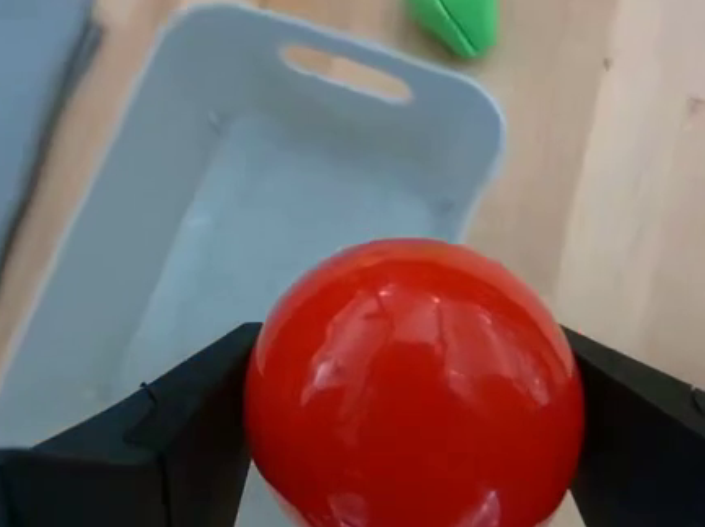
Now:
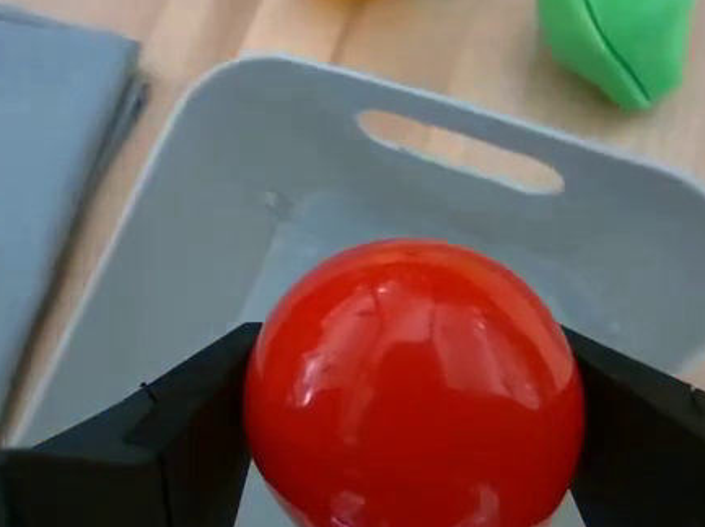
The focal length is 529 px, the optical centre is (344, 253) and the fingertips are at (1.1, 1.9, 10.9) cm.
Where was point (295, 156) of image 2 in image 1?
[235, 83]
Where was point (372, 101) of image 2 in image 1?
[294, 38]
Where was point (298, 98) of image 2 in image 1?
[243, 35]
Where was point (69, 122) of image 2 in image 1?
[37, 56]
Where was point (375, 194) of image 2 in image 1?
[290, 113]
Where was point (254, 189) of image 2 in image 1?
[204, 107]
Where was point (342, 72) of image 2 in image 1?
[276, 17]
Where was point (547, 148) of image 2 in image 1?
[402, 67]
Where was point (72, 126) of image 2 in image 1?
[40, 58]
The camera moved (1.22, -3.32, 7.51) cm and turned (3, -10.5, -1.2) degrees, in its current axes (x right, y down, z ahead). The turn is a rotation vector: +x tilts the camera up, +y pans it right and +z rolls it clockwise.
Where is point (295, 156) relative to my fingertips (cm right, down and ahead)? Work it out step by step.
Match in image 1: (235, 83)
Lens distortion: small
Corrected for the turn = (235, 83) rotated by (-3, 10.5, 1.2) degrees = (337, 115)
Disparity in x = 337 - 295 = 42 px
Pixels from centre = 337 - 344 = -7 px
Depth = (focal length × move right - pixels from centre × move ahead) / disparity = (529 × 1.22 - (-7) × 7.51) / 42 = (645.38 - (-52.57)) / 42 = 697.95 / 42 = 16.6 cm
Right of the camera = (x - centre x) × depth / focal length = (295 - 344) × 16.6 / 529 = -1.5 cm
Down from the camera = (y - centre y) × depth / focal length = (156 - 253) × 16.6 / 529 = -3.0 cm
Offset = (right, down, depth) - fingertips = (-1.5, -3.0, 16.6) - (1.1, 1.9, 10.9) = (-2.6, -4.9, 5.7) cm
Between the fingers? no
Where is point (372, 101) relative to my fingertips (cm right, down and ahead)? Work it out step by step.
Match in image 1: (294, 38)
Lens distortion: small, but there's too little parallax to triangulate reliably
Depth by eye ≈ 12.7 cm
Right of the camera = (x - centre x) × depth / focal length = (372 - 344) × 12.7 / 529 = 0.7 cm
Down from the camera = (y - centre y) × depth / focal length = (101 - 253) × 12.7 / 529 = -3.6 cm
Offset = (right, down, depth) - fingertips = (0.7, -3.6, 12.7) - (1.1, 1.9, 10.9) = (-0.4, -5.5, 1.8) cm
Between the fingers? no
